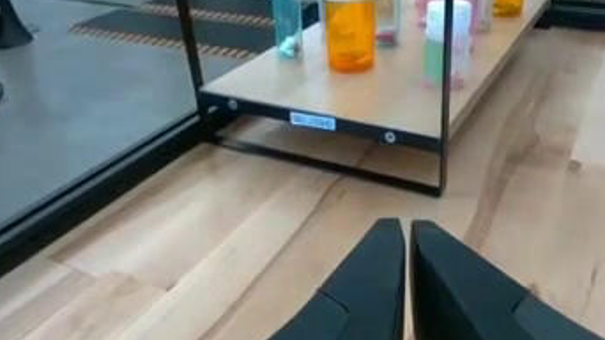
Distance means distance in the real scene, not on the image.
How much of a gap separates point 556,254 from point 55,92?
2.381 meters

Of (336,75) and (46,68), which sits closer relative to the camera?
(336,75)

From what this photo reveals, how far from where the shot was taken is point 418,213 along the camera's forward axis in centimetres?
30.8

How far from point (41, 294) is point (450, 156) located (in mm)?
233

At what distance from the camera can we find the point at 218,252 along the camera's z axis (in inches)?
11.95

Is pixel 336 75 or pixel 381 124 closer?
pixel 381 124

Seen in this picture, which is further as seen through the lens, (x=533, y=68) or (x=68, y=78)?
(x=68, y=78)

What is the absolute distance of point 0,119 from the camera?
2226 millimetres

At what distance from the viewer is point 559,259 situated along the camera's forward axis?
26.8 cm

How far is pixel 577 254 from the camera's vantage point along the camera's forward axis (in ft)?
0.886

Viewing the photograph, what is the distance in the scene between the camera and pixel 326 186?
0.334 meters

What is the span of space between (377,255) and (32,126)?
230.1 cm

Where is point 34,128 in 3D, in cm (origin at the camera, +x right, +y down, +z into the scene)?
(-95.8, -15.2, 214.8)

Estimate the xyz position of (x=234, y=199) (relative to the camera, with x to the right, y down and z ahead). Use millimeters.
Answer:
(-38, 16, 336)

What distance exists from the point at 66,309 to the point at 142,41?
2566 millimetres

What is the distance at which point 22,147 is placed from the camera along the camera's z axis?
2.043 metres

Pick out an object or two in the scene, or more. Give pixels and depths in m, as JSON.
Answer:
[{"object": "orange bottle", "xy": [349, 25], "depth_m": 0.413}, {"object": "bluish bottle", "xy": [285, 15], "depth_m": 0.438}]

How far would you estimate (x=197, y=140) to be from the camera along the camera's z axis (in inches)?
15.83
